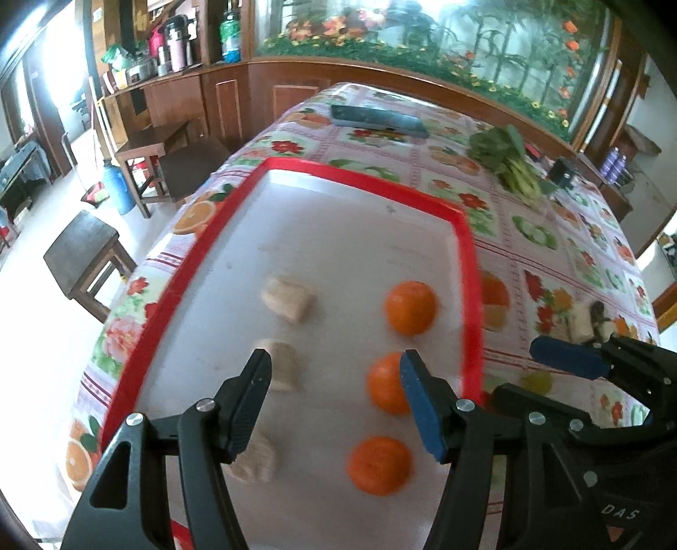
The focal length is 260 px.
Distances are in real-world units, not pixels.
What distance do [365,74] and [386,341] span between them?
1.191 m

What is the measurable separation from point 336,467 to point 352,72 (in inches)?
50.31

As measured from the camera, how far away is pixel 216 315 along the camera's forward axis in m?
0.163

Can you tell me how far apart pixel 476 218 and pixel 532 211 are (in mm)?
135

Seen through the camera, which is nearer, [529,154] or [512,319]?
[512,319]

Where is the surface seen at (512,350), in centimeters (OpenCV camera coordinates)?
(14.6, 5.4, 17.6)

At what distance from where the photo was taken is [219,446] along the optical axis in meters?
0.060

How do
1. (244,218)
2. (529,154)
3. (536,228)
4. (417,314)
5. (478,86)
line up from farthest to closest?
(478,86) → (529,154) → (536,228) → (244,218) → (417,314)

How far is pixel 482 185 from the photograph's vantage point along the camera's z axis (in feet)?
0.990

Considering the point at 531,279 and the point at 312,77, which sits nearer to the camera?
the point at 531,279

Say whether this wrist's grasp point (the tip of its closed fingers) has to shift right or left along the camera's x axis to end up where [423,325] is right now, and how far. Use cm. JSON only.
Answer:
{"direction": "right", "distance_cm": 5.4}

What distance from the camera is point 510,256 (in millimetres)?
233

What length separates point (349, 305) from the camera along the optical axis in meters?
0.179

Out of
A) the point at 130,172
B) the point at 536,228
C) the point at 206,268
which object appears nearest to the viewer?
the point at 206,268

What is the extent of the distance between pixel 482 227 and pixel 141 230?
5.106ft

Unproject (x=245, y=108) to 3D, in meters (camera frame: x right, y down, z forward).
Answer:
(-0.466, -0.913, 1.060)

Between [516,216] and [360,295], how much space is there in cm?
25.7

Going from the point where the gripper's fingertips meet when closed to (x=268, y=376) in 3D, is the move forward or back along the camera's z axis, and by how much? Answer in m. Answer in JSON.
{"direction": "back", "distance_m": 0.025}

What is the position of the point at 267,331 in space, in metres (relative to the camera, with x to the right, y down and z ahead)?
(-0.044, 0.029, 0.162)

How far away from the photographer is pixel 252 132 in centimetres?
119.2

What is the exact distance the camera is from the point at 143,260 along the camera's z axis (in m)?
0.181

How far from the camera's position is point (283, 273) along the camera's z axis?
187mm

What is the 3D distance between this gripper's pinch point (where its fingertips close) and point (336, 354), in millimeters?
30

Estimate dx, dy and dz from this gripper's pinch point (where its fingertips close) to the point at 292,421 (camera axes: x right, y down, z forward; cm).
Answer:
(-2.5, 4.2, 0.3)

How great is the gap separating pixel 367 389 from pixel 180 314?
0.132 m

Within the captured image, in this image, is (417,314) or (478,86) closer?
(417,314)

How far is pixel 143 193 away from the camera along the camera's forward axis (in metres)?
1.202
